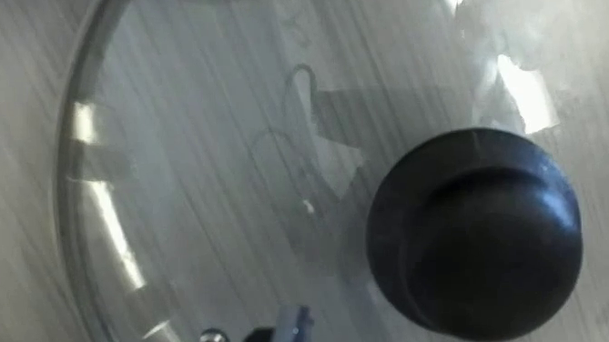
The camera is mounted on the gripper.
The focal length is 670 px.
1. i wonder if the dark knob is wider than 8cm
no
2. How far away does the dark knob sit from the point where this was shot? [centimetres]
around 15.9cm
